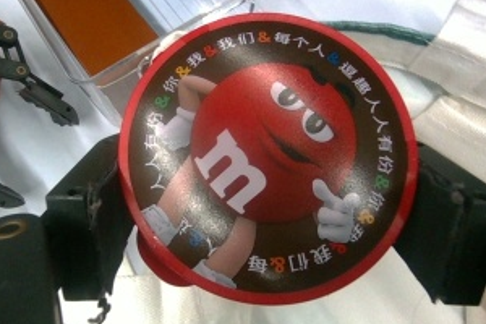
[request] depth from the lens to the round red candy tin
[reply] 8.1 cm
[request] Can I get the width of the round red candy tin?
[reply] 6.8 cm
